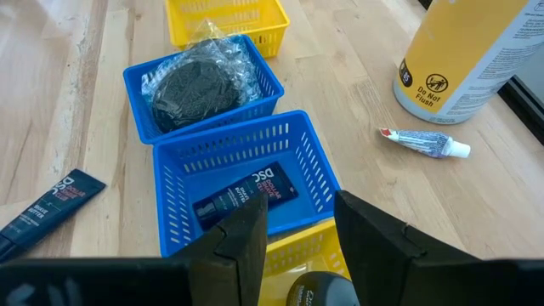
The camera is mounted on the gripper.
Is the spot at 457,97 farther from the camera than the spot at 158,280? yep
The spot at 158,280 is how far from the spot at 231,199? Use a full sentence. Measured in 3D, the distance from the spot at 231,199 to the spot at 158,280 is 23.3 cm.
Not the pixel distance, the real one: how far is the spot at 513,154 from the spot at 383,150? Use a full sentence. The distance of the spot at 513,154 from the spot at 383,150 is about 15.5 cm.
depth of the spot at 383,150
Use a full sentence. The distance between the camera and the spot at 383,150 comes out to 32.3 cm.
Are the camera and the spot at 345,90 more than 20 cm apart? yep
